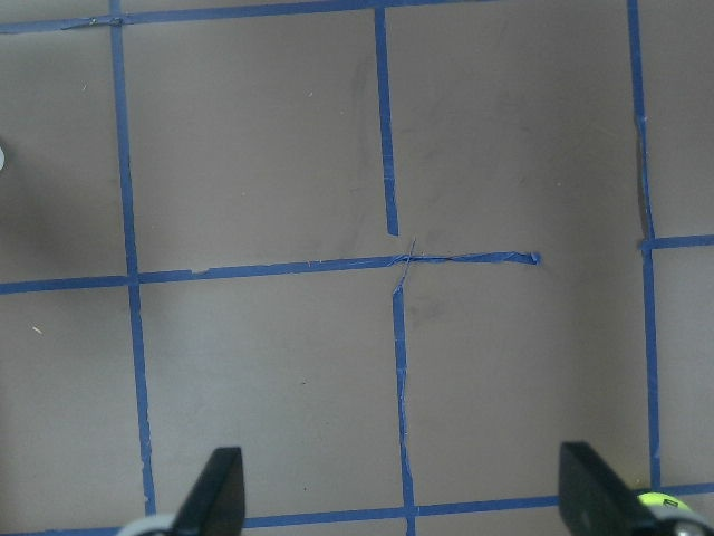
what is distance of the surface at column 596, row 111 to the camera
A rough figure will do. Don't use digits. forty-eight centimetres
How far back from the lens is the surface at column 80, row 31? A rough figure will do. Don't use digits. forty-eight centimetres
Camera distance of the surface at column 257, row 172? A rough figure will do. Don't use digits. forty-eight centimetres
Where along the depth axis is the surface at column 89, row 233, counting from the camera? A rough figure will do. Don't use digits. forty-nine centimetres
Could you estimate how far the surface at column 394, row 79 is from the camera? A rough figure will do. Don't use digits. forty-eight centimetres
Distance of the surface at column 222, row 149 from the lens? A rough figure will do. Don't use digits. forty-eight centimetres
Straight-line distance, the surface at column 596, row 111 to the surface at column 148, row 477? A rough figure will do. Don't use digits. fifty-five centimetres
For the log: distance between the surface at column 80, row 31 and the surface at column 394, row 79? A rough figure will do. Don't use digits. twenty-nine centimetres
